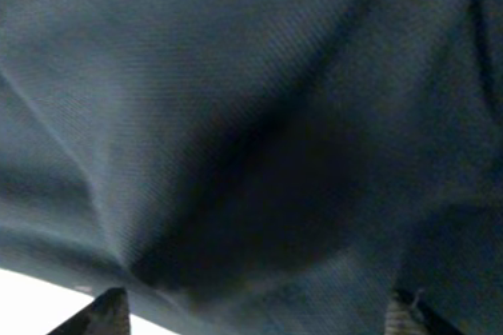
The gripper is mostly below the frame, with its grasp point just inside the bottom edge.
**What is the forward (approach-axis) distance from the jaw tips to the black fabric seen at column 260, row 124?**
Approximately 7 mm.

